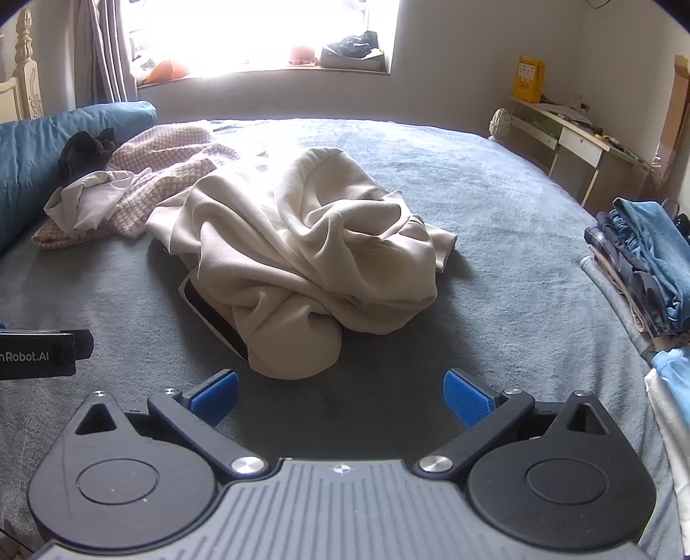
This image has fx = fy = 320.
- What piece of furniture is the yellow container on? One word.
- Desk
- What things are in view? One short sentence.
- A robot gripper, a bed with clothes and fabric on it, a desk, a window and a curtain are in view.
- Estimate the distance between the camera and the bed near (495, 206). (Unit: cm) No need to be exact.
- Depth: 57 cm.
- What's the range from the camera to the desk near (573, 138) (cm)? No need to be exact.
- The desk near (573, 138) sits about 101 cm away.
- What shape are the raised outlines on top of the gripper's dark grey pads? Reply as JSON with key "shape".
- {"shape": "round"}
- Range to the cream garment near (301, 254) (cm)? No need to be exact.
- I'd estimate 29 cm.
